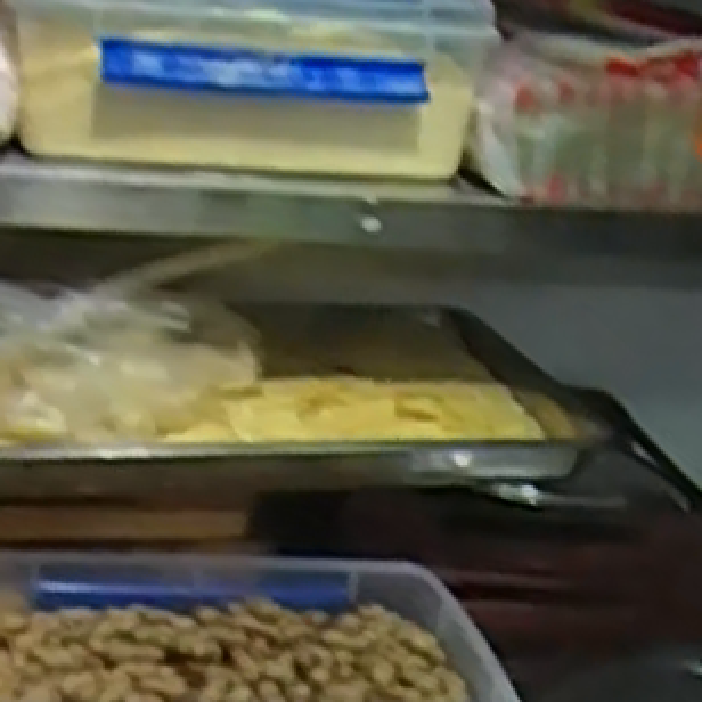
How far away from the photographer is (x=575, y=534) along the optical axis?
1107 mm

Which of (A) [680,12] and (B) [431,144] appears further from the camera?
(A) [680,12]

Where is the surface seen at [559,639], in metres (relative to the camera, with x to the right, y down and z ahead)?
(0.162, 0.223, 1.097)

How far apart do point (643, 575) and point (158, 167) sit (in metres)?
0.48

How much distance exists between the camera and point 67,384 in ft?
3.23

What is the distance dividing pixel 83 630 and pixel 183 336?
22.2 centimetres

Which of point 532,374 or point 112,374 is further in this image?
point 532,374

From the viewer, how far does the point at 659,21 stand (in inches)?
46.87

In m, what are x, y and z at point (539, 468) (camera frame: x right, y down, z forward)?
(0.137, 0.086, 1.044)

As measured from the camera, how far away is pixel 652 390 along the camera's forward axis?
5.124 feet

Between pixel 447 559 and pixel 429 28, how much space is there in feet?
1.28

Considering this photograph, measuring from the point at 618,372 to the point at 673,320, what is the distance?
0.08 meters

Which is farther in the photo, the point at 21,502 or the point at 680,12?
the point at 680,12

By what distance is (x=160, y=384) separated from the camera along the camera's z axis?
100.8 cm

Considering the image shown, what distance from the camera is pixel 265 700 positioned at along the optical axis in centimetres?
91.0

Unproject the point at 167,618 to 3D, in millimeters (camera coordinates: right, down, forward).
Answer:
(-130, 189, 997)

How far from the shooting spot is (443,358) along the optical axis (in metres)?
1.23

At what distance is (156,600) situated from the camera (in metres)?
1.02

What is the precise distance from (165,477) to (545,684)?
13.32 inches

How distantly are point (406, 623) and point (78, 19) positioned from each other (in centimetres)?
47.3

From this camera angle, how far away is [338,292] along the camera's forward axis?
1188 millimetres
